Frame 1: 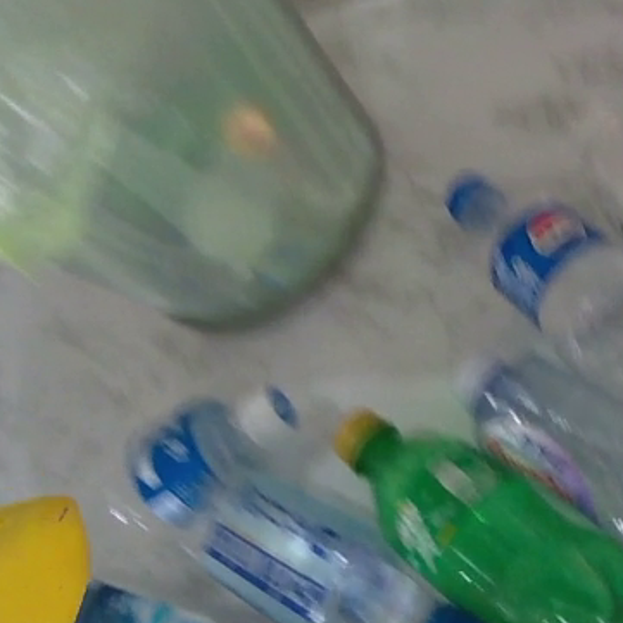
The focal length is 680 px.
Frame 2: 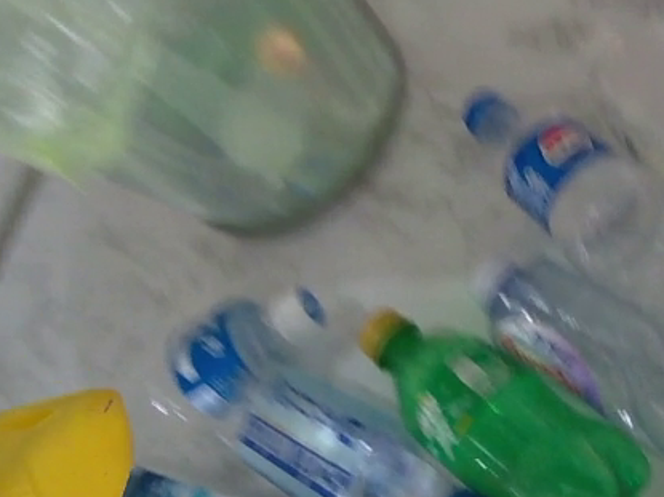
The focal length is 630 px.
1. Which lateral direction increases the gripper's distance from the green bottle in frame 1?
Left
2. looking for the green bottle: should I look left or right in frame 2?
Right
